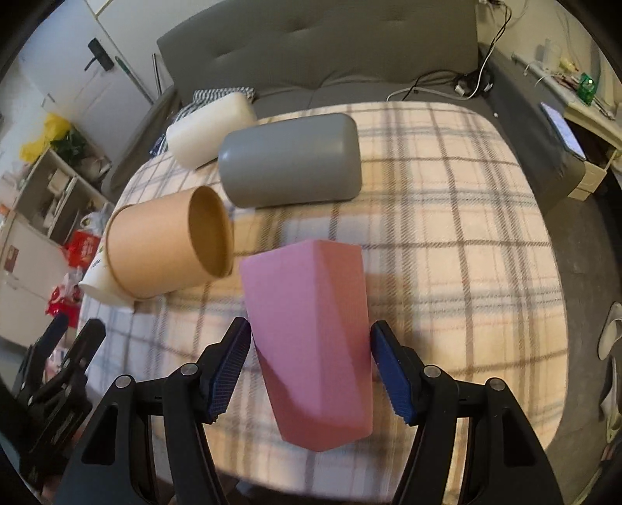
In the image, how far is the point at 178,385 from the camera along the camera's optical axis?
0.061 meters

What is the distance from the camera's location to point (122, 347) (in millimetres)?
190

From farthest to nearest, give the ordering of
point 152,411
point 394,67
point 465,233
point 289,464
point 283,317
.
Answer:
1. point 394,67
2. point 465,233
3. point 289,464
4. point 283,317
5. point 152,411

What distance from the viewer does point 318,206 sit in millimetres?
196

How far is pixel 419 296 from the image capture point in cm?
14.6

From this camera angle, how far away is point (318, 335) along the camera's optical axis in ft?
0.309

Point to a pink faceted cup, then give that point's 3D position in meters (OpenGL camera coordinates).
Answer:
(311, 330), at (0.000, -0.028, -0.095)

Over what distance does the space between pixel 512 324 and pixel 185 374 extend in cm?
19.0

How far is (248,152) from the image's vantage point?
153 mm

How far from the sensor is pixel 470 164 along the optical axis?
0.579ft

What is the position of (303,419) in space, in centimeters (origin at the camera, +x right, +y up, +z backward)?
(-0.3, -7.3, -9.3)

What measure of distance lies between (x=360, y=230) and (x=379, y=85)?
27.65 inches

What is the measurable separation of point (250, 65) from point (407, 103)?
27.64 inches

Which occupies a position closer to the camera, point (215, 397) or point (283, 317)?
point (215, 397)

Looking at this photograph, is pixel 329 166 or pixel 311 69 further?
pixel 311 69

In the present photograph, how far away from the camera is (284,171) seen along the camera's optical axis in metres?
0.155

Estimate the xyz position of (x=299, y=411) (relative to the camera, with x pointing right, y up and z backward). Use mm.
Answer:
(-5, -69, -94)

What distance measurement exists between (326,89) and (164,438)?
2.954ft
